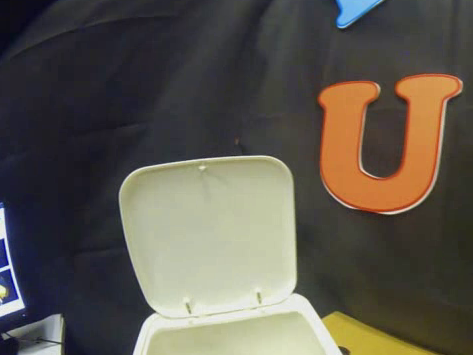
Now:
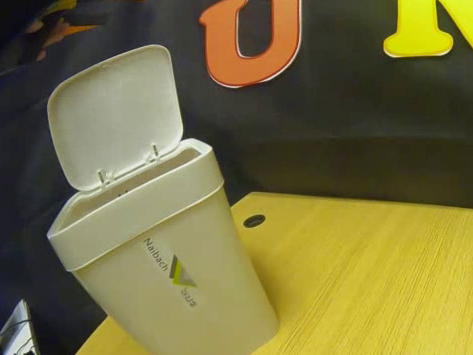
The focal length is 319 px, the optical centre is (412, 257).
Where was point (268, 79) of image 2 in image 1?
[391, 212]
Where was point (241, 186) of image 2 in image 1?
[327, 303]
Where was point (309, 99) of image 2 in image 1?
[432, 251]
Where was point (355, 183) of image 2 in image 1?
[456, 347]
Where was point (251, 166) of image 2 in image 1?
[346, 294]
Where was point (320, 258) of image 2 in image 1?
out of view
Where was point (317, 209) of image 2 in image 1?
out of view
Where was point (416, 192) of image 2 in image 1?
out of view
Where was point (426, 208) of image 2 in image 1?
out of view
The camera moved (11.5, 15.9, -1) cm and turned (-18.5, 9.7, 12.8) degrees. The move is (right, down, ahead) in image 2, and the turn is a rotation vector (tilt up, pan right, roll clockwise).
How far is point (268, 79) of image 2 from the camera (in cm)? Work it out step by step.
Same point in image 1: (391, 212)
Lens distortion: too large to triangulate
Estimated depth ≈ 48.4 cm
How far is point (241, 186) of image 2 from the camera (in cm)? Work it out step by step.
Same point in image 1: (327, 303)
Lens distortion: too large to triangulate
Estimated depth ≈ 70.6 cm
